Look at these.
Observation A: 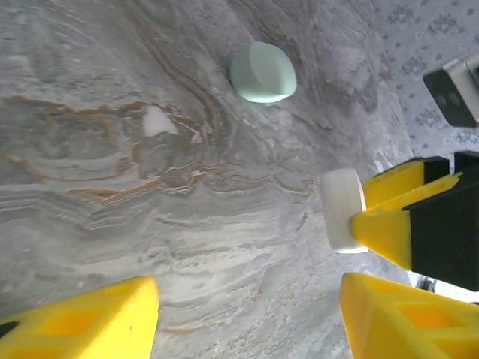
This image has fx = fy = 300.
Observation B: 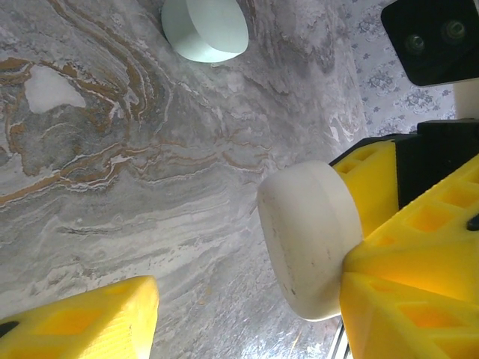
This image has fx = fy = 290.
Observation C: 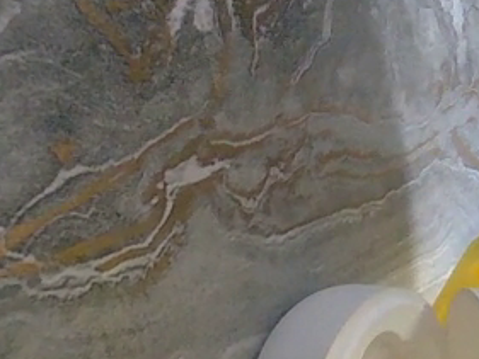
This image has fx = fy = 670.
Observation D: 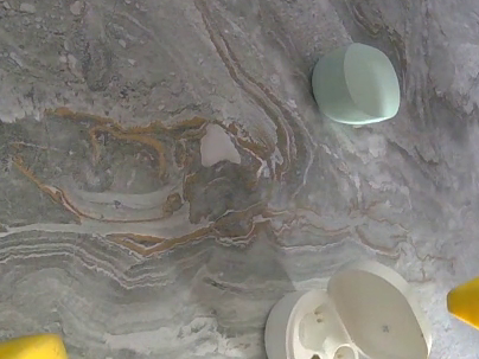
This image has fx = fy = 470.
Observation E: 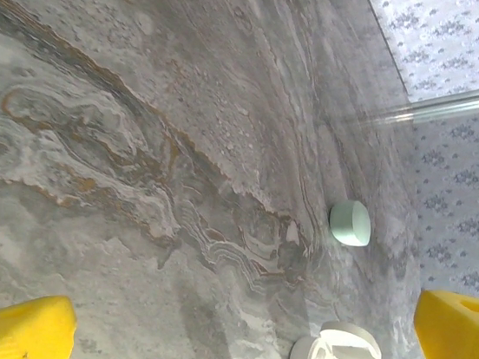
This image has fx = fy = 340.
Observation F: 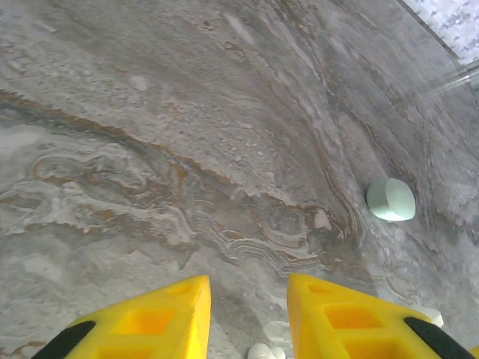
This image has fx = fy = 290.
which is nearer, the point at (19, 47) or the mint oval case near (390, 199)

The point at (19, 47).

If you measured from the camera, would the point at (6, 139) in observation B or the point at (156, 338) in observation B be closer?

The point at (6, 139) in observation B.

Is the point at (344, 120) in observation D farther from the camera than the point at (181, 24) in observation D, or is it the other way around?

The point at (344, 120) in observation D.

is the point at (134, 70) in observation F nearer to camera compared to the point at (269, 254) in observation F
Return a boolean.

True

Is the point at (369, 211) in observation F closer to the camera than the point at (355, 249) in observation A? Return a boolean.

False

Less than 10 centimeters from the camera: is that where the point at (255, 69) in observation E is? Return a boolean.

False

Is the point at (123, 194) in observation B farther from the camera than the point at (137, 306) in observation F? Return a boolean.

True

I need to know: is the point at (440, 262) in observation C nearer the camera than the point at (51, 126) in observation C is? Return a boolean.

False

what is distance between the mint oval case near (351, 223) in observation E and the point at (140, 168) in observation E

22.3 centimeters.

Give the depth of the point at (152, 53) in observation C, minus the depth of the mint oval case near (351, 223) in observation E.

-22.4 centimeters.

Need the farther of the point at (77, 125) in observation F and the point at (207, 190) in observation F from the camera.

The point at (207, 190) in observation F.

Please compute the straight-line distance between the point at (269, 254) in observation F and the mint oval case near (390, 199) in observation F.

14.8 centimeters.

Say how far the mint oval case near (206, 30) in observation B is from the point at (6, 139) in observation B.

10.8 centimeters.

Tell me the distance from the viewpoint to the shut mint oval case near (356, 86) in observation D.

23.2 centimeters.

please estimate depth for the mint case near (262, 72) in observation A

20.7 centimeters.

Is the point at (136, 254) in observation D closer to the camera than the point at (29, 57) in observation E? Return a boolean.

False

